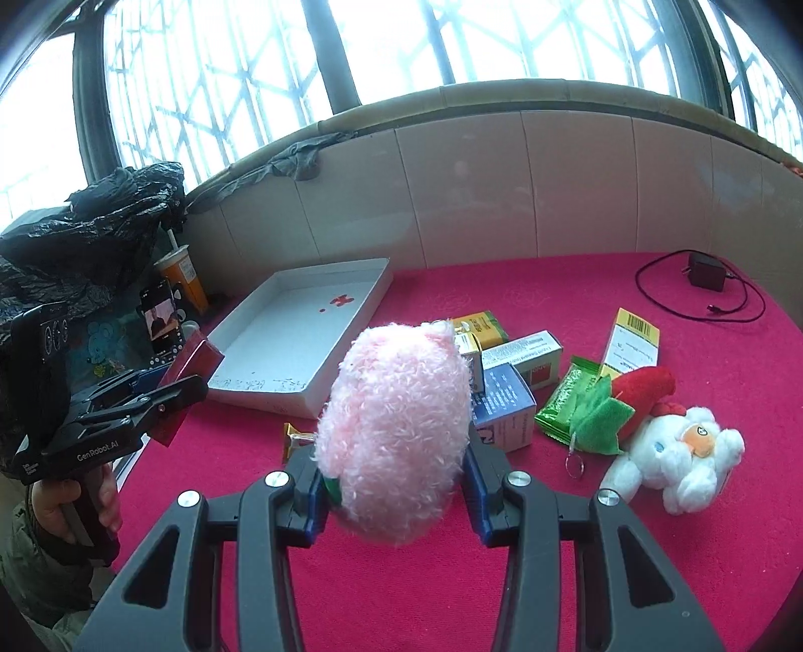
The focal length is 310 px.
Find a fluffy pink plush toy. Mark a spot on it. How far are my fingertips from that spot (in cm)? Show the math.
Where the fingertips would meet: pixel (400, 425), depth ~ 12.9 cm
Fluffy pink plush toy: pixel (391, 440), depth ~ 7.5 cm
Forward = object depth - fingertip depth = 7.5 - 12.9 = -5.4 cm
Right of the fingertips ~ -0.3 cm
Down from the fingertips ~ -1.1 cm
Straight-line distance = sqrt(forward**2 + right**2 + down**2) = sqrt((-5.4)**2 + (-0.3)**2 + (-1.1)**2) = 5.5 cm
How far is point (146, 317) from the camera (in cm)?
43.3
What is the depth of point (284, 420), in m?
0.312
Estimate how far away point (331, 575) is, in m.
0.172
